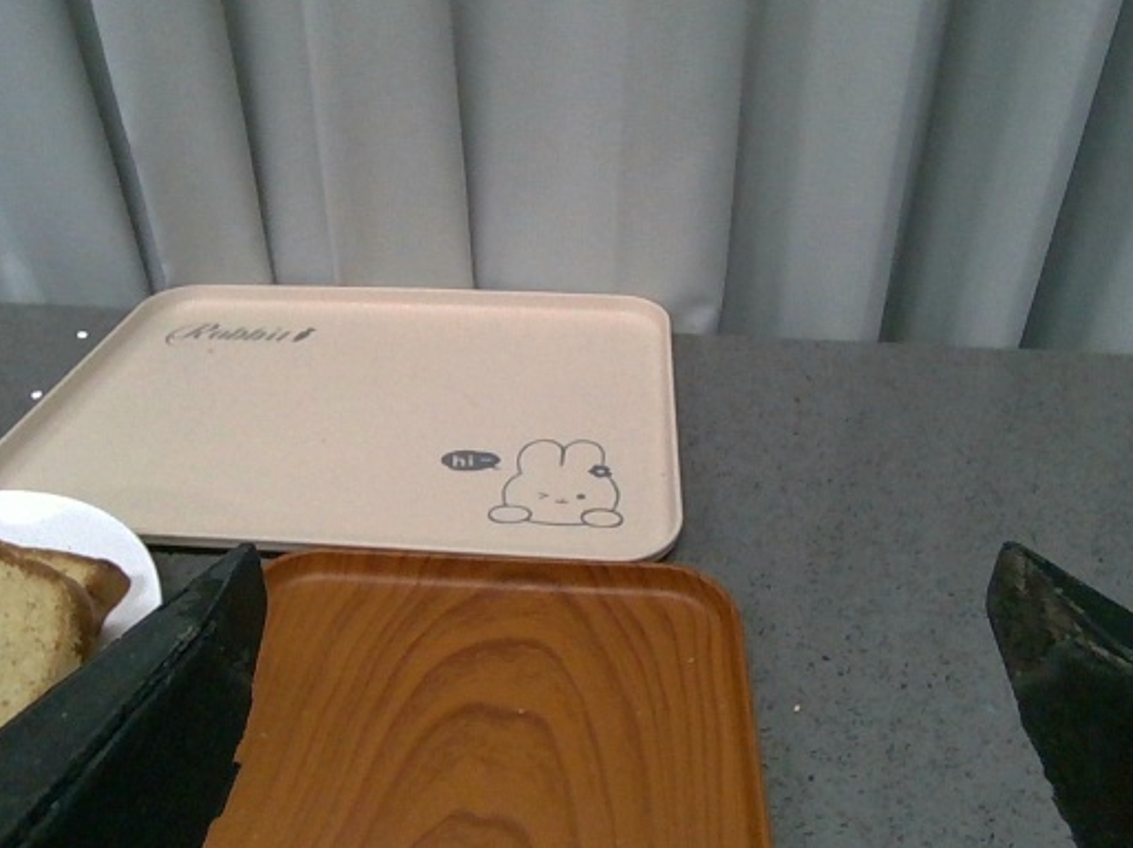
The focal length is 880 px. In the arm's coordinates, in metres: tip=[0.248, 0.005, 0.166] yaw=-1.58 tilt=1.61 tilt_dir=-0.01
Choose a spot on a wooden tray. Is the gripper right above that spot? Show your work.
Wooden tray: pixel (533, 723)
Spot straight below the gripper: below the picture
Offset right in the picture ≈ -0.019 m
Offset up in the picture ≈ 0.164 m
Picture right, in the arm's axes = (cos(yaw), sin(yaw)) = (cos(-1.58), sin(-1.58)) = (-0.009, -1.000)
Picture up, in the arm's axes = (-sin(yaw), cos(yaw)) = (1.000, -0.009)
Move = offset right × picture right + offset up × picture up = -0.019 × (-0.009, -1.000) + 0.164 × (1.000, -0.009) = (0.164, 0.018) m
New position = tip + move = (0.248, 0.005) + (0.164, 0.018) = (0.412, 0.023) m
Distance to move = √(0.164² + 0.018²) = 0.165 m
Lined up (within 0.02 m)? 0.165 ≥ 0.02, so no
